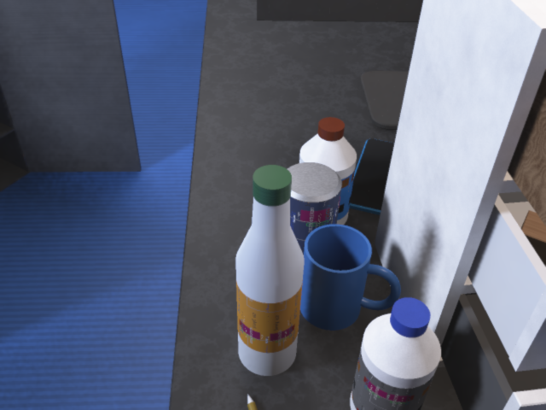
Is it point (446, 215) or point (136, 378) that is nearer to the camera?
point (446, 215)

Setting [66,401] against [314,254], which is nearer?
[314,254]

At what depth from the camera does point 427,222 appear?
0.536 m

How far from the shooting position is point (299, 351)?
595 mm

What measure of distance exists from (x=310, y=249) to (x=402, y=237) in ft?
0.321

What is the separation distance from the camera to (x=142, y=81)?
7.223 feet

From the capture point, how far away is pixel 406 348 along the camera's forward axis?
0.458 m

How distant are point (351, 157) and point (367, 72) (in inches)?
15.37

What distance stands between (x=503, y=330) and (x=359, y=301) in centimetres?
17.7

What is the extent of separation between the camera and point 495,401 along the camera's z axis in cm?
47.3

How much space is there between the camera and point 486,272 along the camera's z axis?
471 mm

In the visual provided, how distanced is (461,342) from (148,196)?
130.6 centimetres

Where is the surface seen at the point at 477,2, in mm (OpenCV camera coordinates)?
(147, -145, 413)

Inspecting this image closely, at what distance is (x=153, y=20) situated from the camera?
102.32 inches

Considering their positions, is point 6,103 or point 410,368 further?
point 6,103

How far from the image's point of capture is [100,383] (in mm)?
1251

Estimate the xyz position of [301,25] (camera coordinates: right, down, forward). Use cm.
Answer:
(5.8, -36.6, 117.1)
